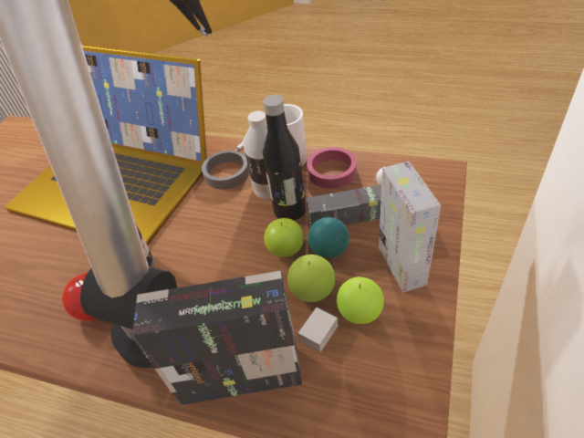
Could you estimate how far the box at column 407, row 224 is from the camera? About 0.615 metres
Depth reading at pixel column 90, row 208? About 0.508 metres
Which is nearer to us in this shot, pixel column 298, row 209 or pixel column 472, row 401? Pixel column 298, row 209
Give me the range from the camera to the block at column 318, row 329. About 0.661 metres
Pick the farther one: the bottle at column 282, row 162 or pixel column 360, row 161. Pixel column 360, row 161
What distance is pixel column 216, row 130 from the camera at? About 2.414 metres
